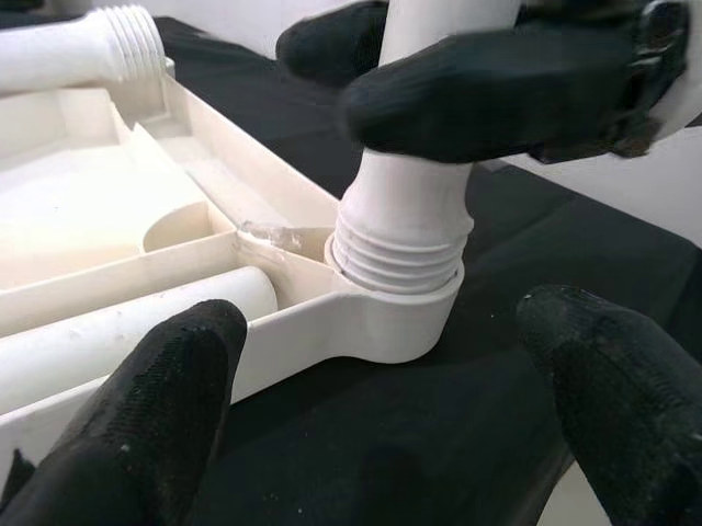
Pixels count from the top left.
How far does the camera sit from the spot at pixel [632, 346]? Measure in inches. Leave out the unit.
2.5
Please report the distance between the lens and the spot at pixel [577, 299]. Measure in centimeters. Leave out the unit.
7.9
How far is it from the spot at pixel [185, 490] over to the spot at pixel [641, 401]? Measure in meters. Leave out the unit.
0.065
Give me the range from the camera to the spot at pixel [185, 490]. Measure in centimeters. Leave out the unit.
6.3
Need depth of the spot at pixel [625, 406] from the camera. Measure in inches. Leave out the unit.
2.5
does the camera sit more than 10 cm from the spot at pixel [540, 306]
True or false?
False.
